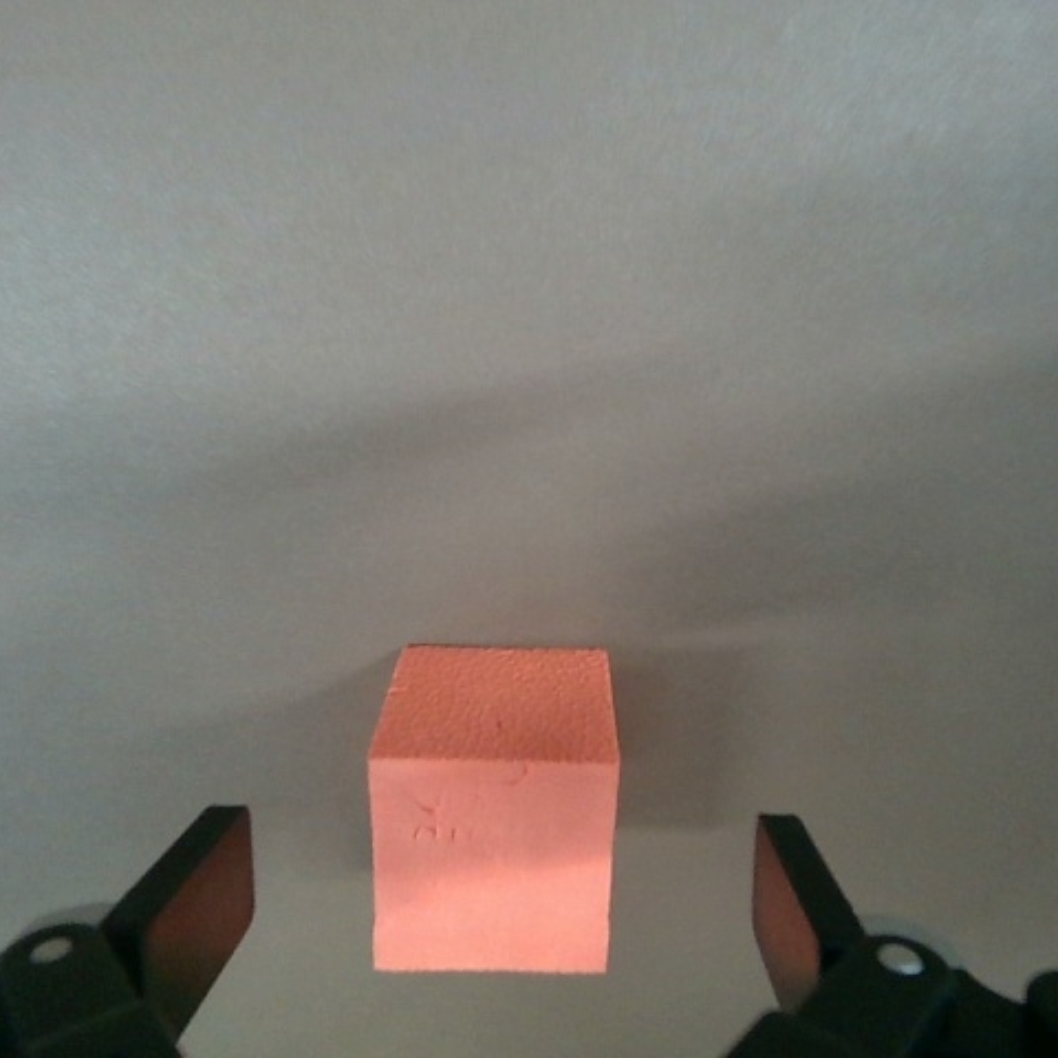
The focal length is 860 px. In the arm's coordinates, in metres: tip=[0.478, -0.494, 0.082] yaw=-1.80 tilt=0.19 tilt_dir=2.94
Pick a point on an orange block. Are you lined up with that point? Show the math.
Orange block: at (497, 803)
Spot straight below the gripper: (510, 784)
Offset right in the image ≈ -0.004 m
Offset up in the image ≈ -0.005 m
Image right, in the arm's axes = (cos(yaw), sin(yaw)) = (cos(-1.80), sin(-1.80)) = (-0.227, -0.974)
Image up, in the arm's axes = (-sin(yaw), cos(yaw)) = (0.974, -0.227)
Move = offset right × image right + offset up × image up = -0.004 × (-0.227, -0.974) + (-0.005) × (0.974, -0.227) = (-0.004, 0.005) m
Goal = tip + move = (0.478, -0.494) + (-0.004, 0.005) = (0.474, -0.489) m
Distance to move = √((-0.004)² + 0.005²) = 0.006 m
Lined up (within 0.02 m)? 0.006 < 0.02, so yes
